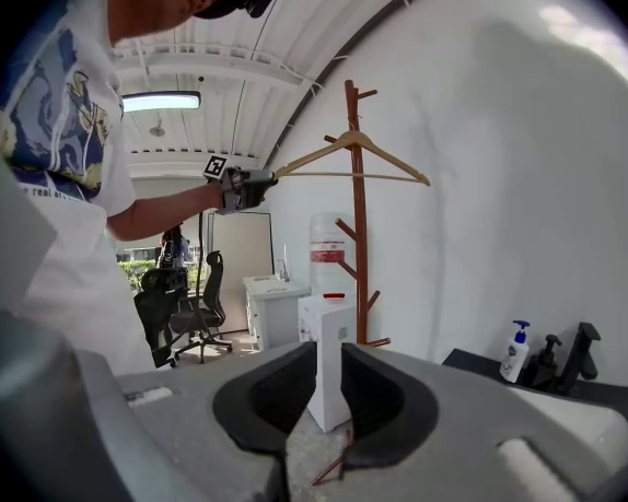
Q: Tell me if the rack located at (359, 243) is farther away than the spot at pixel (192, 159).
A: No.
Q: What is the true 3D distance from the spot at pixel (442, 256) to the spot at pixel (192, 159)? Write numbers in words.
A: Three hundred sixty-five centimetres.
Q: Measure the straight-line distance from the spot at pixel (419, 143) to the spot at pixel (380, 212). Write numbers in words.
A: Thirty-five centimetres.
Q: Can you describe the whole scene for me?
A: A person in a patterned white T-shirt and a dark glove holds out a wooden clothes hanger beside a reddish-brown coat stand. Black gripper jaws are at the bottom of the view, in front of a white box, and some pump bottles stand on the right. Behind them are a black office chair, a white cabinet with a faucet and a large water bottle against the wall.
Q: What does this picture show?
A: It shows a gloved person holding a wooden hanger next to a wooden coat stand in a white-walled room, seen from just behind a black gripper.
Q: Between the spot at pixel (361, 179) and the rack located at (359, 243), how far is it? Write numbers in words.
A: Eighteen centimetres.
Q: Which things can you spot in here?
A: Hanger, coat stand, glove, office chair, white cabinet, faucet, water bottle, white box, pump bottles, ceiling light, gripper jaws
